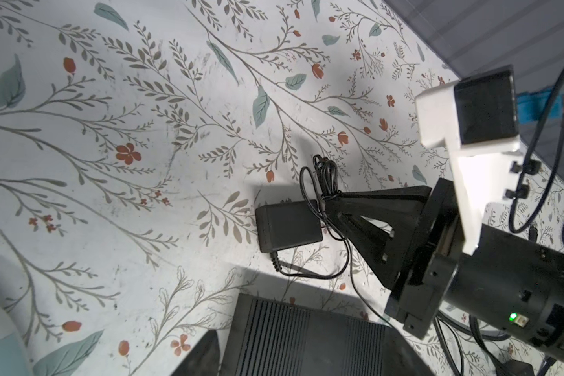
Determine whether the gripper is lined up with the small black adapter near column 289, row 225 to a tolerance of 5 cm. yes
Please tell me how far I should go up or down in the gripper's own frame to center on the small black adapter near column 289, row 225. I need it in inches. You'd move 1.2 in down.
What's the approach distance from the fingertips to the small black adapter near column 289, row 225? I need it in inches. About 4.6 in, forward only.
